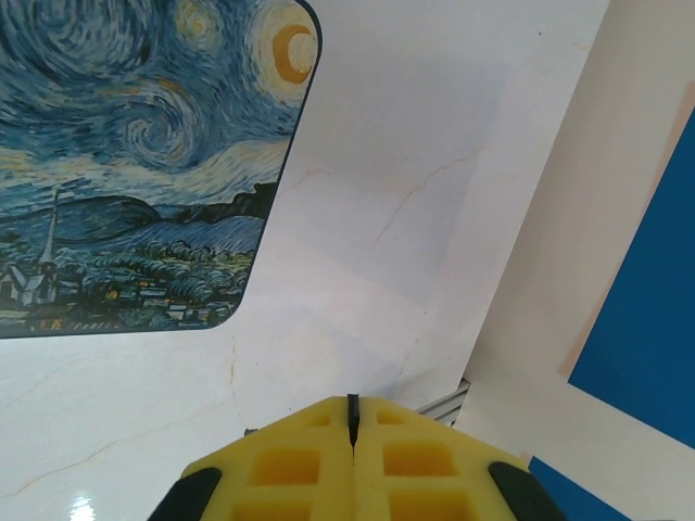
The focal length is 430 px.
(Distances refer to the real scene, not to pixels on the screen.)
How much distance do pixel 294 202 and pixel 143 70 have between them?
0.534ft

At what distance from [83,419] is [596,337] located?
0.600 metres

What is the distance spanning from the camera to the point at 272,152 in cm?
16.2

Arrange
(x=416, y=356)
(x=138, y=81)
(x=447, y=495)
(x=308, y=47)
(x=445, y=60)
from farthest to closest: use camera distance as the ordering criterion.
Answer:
(x=416, y=356)
(x=445, y=60)
(x=308, y=47)
(x=138, y=81)
(x=447, y=495)

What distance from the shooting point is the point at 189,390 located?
27.6cm

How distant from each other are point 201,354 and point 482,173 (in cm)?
33.7

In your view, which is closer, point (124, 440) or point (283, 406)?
point (124, 440)

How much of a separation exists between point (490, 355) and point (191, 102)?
64.1 cm

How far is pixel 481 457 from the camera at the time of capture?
6.5 cm

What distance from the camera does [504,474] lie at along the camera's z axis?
0.060 meters

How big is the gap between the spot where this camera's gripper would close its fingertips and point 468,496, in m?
0.039

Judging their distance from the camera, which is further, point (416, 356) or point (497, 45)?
point (416, 356)

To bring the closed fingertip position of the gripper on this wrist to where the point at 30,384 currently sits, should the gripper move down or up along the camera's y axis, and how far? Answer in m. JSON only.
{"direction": "down", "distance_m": 0.025}

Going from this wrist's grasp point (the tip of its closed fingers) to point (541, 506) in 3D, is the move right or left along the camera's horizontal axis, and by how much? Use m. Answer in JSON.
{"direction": "right", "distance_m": 0.023}

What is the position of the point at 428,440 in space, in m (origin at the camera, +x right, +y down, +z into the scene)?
(0.013, 0.030, 0.071)

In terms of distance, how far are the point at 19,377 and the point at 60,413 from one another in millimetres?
33

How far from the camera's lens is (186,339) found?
259 mm

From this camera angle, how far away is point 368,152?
0.314 m

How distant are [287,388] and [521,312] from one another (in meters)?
0.432

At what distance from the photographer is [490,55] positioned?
1.258 feet

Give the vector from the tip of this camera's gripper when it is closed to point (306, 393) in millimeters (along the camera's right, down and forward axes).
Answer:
(-38, 82, 278)

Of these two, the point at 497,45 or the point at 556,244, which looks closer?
the point at 497,45

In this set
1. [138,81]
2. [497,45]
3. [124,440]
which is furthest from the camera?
[497,45]

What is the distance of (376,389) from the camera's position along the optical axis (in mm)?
461

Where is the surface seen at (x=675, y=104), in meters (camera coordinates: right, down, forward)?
(0.411, -0.195, 0.530)

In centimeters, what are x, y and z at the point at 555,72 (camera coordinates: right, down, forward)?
(24.2, -21.9, 49.4)

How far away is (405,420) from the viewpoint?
0.256 ft
